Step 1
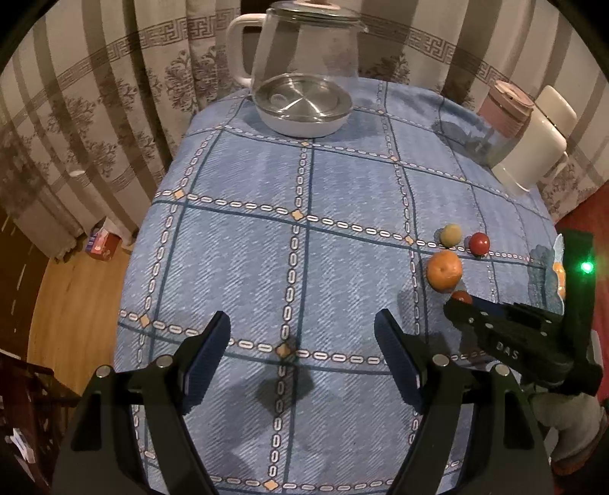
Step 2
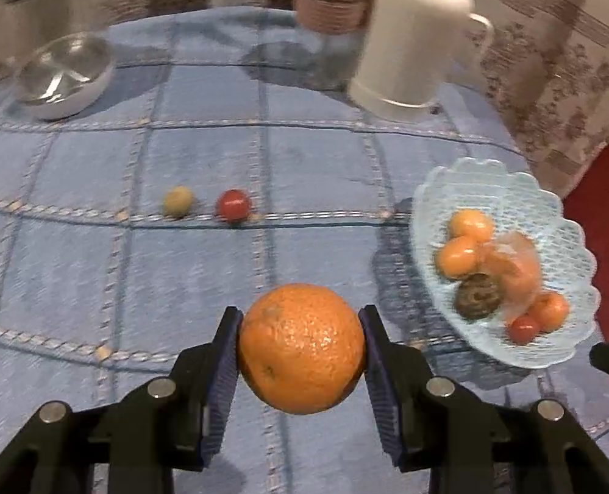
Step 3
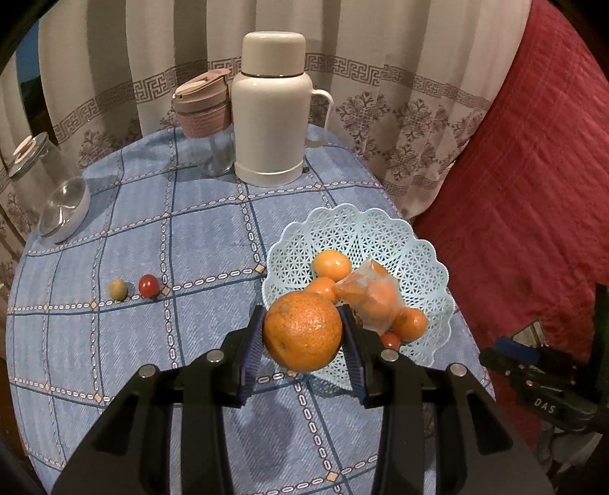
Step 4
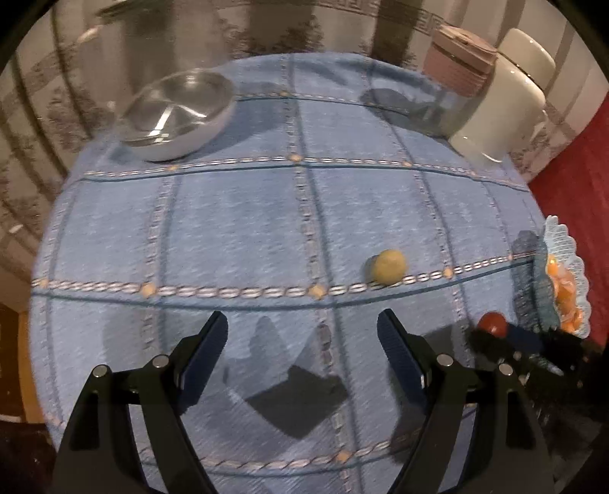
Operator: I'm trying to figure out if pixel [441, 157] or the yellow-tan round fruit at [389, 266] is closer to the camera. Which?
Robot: the yellow-tan round fruit at [389, 266]
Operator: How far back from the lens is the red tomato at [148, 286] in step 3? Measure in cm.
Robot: 23.7 centimetres
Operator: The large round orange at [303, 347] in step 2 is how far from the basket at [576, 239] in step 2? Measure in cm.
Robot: 36.9 centimetres
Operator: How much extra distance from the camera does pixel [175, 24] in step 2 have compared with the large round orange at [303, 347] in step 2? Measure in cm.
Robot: 34.8 centimetres
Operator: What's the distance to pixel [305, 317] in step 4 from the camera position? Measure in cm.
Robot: 16.0 centimetres
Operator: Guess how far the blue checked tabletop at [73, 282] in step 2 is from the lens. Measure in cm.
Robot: 28.2 centimetres
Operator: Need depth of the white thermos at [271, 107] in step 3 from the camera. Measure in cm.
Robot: 26.7 centimetres
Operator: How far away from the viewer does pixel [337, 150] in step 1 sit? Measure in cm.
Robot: 29.8 centimetres
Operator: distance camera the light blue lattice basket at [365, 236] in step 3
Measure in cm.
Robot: 30.5 centimetres
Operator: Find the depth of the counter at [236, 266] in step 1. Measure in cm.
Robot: 20.4 centimetres
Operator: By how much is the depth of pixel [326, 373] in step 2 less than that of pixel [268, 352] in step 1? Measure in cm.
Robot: 8.1 centimetres
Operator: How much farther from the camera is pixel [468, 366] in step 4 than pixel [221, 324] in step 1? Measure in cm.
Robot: 4.7 centimetres
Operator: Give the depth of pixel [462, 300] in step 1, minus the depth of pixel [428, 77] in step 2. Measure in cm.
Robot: -20.9 centimetres
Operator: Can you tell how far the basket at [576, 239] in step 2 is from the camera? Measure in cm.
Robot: 32.4 centimetres
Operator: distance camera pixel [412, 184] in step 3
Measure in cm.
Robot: 85.0 centimetres
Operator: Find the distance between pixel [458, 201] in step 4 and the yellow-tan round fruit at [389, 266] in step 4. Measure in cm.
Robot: 14.8 centimetres
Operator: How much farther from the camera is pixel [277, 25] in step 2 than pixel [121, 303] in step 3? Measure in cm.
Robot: 23.9 centimetres
